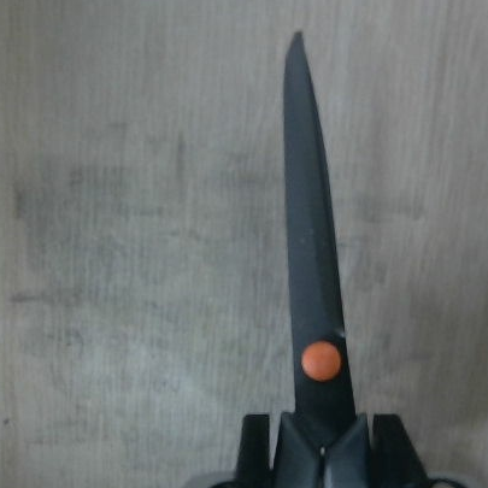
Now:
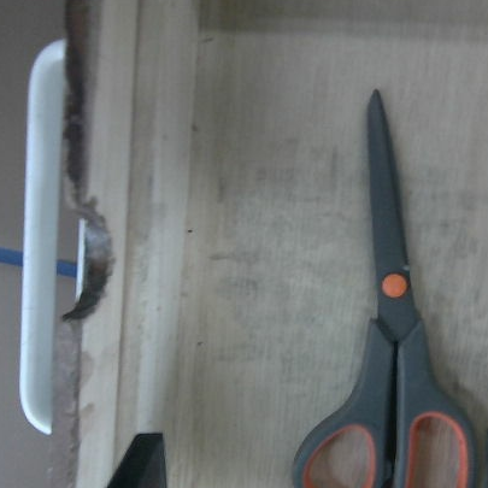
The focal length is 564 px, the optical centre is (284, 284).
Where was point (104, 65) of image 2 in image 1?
out of view
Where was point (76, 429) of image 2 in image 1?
out of view
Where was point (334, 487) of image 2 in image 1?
out of view
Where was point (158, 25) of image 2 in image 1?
out of view
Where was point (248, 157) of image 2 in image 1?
[55, 151]
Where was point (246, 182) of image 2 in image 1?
[54, 188]
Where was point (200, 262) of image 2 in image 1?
out of view
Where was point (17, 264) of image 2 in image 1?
out of view
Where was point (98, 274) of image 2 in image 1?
out of view
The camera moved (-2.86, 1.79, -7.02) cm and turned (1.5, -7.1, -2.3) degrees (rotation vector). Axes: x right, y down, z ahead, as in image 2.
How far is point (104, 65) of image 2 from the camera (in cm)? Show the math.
Same point in image 1: out of view, so can't triangulate
Depth: about 18.5 cm
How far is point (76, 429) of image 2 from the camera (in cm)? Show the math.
Same point in image 1: out of view, so can't triangulate
Depth: about 20.4 cm
